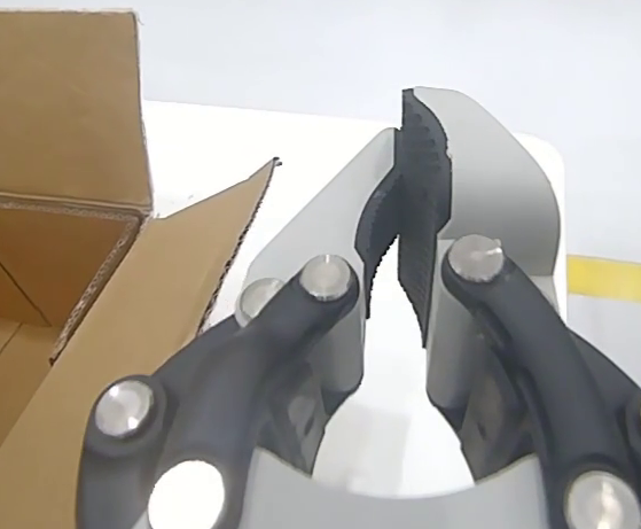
depth reading for pixel (8, 348):
51 cm.
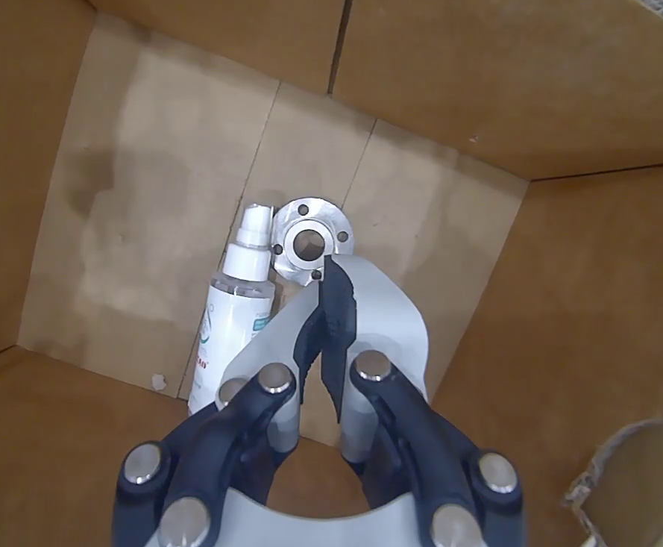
depth reading for pixel (405, 497):
6 cm.
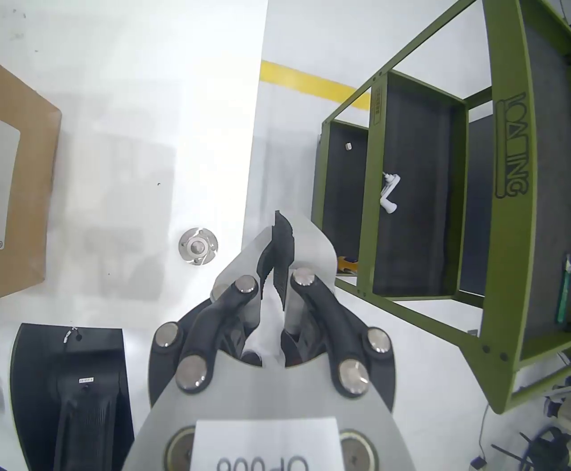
depth reading for pixel (246, 321):
9 cm.
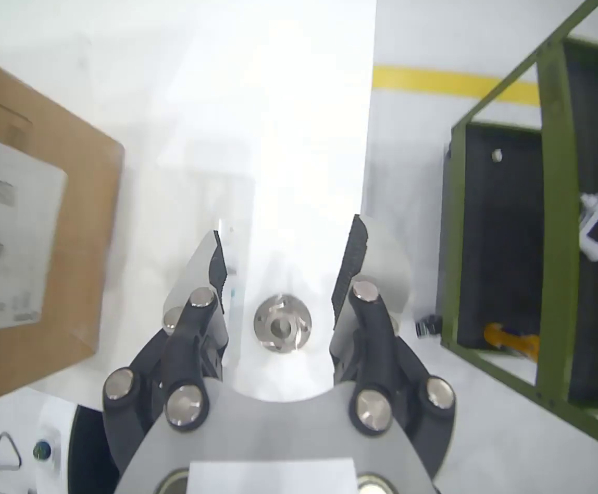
depth reading for the metal disc located at (282, 328):
24 cm.
